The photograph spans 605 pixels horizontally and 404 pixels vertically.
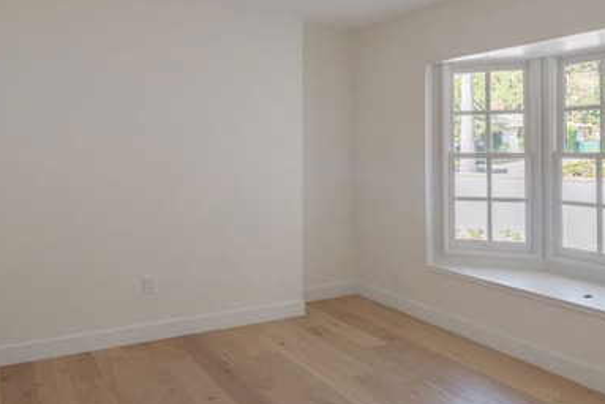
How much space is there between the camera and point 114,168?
11.5ft

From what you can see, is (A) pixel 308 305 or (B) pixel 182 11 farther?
(A) pixel 308 305

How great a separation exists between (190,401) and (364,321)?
1821mm

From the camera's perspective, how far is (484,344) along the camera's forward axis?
3.93 m

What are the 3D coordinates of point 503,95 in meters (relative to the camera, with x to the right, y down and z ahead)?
(1.55, -0.85, 4.24)

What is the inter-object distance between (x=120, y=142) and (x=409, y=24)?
8.32 ft

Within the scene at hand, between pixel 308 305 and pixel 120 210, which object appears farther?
pixel 308 305

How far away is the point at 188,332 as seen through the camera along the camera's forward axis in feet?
12.8

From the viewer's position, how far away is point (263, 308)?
427cm

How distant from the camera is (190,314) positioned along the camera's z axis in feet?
12.9

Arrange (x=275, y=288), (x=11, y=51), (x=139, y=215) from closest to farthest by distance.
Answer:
(x=11, y=51) → (x=139, y=215) → (x=275, y=288)

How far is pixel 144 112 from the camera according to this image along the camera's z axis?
11.7 feet

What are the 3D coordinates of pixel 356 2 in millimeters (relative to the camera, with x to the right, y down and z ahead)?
(404, -1537, 3943)

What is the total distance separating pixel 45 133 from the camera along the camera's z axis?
3.22m

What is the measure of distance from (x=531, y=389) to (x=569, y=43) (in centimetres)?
213

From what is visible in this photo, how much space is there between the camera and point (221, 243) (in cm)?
403

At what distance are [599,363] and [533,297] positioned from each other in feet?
1.61

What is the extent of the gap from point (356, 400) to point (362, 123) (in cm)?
263

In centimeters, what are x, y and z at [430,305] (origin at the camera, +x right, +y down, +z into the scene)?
(99, 80, 437)

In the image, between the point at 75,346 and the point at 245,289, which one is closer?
the point at 75,346

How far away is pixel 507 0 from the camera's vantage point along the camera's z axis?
11.6ft

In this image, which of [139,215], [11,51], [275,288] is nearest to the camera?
[11,51]

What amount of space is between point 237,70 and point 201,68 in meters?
0.31
